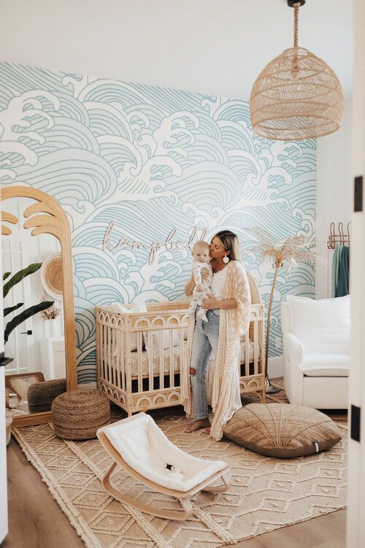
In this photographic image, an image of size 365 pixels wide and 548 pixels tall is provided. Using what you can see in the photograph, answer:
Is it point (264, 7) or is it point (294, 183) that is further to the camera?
point (294, 183)

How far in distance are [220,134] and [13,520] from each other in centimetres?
376

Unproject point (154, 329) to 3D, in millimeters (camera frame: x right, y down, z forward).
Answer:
(-211, 420, 3637)

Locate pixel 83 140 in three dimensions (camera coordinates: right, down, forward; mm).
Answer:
(-842, -1134, 4117)

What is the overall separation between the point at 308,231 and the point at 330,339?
1.70 metres

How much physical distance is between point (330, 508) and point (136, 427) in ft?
3.49

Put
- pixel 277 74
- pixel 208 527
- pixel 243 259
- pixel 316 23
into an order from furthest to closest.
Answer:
1. pixel 243 259
2. pixel 316 23
3. pixel 277 74
4. pixel 208 527

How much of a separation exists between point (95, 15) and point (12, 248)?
68.3 inches

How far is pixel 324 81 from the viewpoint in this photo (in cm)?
266

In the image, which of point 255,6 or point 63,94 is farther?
point 63,94

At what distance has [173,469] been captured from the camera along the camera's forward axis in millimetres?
2475

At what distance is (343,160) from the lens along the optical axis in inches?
197

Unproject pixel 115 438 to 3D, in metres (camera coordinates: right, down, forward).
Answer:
(-0.34, 0.83, 2.46)

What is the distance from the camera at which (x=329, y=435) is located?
3.02 meters

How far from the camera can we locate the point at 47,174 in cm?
398

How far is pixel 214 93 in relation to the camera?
4.68m

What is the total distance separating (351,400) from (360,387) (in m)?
0.05

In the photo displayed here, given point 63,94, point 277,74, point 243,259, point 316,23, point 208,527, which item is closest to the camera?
point 208,527

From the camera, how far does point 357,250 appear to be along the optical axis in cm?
114

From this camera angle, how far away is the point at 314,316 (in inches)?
161

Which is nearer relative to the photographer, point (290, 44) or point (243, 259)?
point (290, 44)

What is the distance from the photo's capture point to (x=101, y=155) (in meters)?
4.20

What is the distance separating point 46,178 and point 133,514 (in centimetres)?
269
